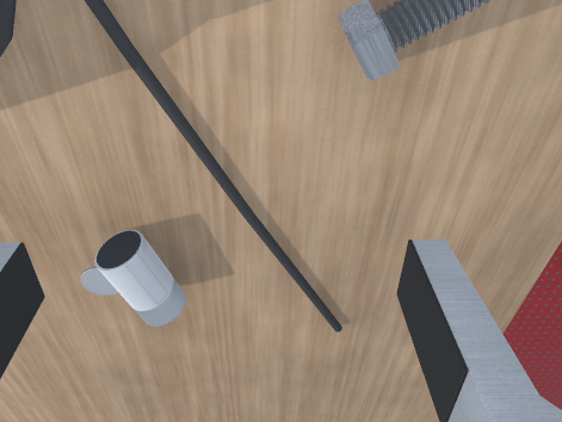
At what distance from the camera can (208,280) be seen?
0.256 meters

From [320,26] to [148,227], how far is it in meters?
0.129

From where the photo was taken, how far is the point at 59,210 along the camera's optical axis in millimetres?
212

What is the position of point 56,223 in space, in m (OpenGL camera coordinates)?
(-0.113, -0.006, -0.218)

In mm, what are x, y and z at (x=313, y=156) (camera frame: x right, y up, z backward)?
(15, 25, -199)

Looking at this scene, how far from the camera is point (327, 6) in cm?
15.4

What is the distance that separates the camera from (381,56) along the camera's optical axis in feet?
0.465

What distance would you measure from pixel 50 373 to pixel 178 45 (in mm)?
270

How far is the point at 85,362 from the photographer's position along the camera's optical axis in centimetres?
31.1

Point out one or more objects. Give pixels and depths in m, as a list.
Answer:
- coin [97, 281]: 0.248 m
- battery [140, 277]: 0.214 m

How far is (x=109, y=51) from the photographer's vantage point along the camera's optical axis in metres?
0.160

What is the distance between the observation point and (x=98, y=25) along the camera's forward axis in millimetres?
153

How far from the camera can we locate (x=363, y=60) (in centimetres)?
14.2

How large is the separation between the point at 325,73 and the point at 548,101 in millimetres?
96
